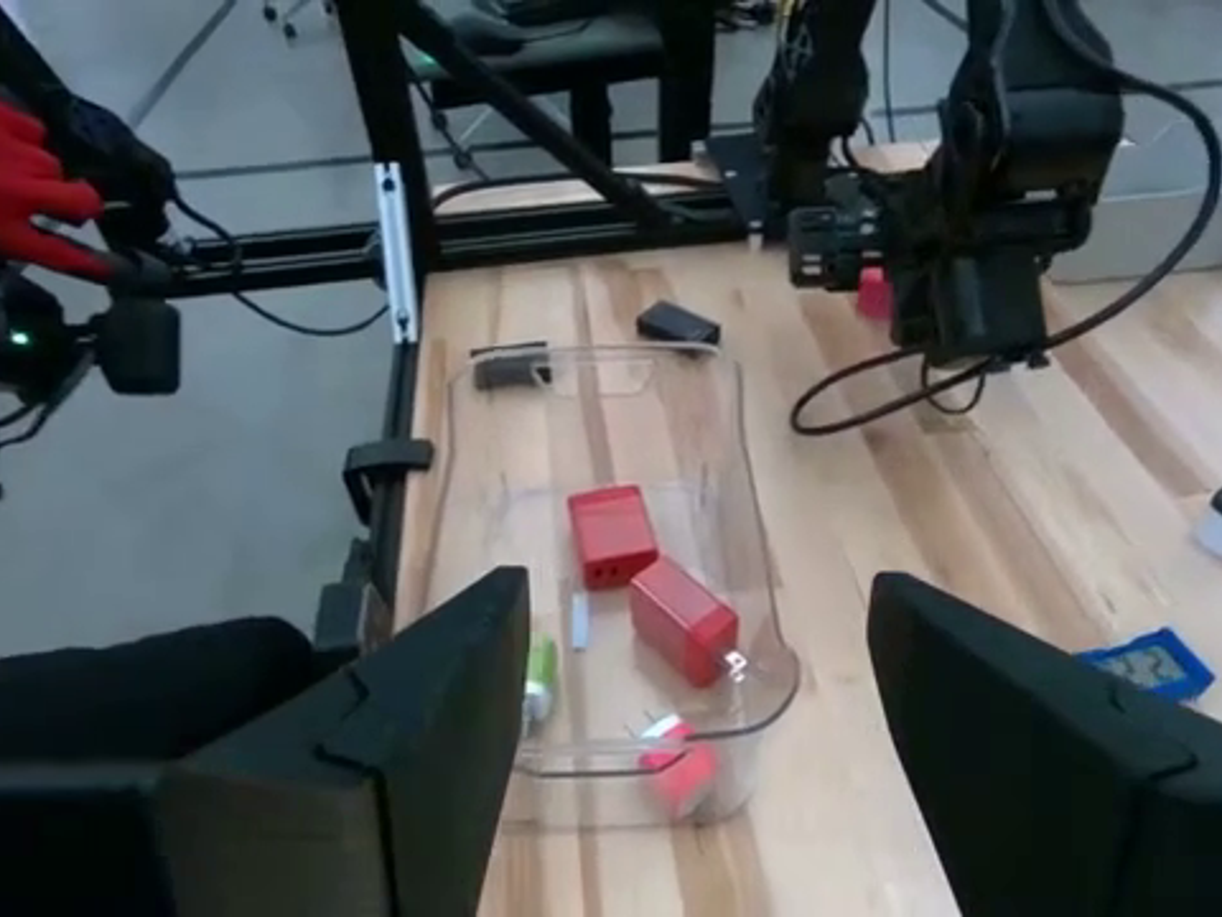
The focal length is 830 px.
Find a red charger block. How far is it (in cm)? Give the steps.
Pixel: (614, 543)
Endpoints: (577, 546), (651, 527)
Span in pixels = sqrt((651 - 577)^2 + (546 - 527)^2) = 76 px
Real span ≈ 4.5 cm
Depth = focal length * real span / span in pixels = 830 * 4.5 / 76 = 49.1 cm
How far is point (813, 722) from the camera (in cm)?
43.2
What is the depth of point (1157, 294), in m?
0.703
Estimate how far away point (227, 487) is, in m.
1.857
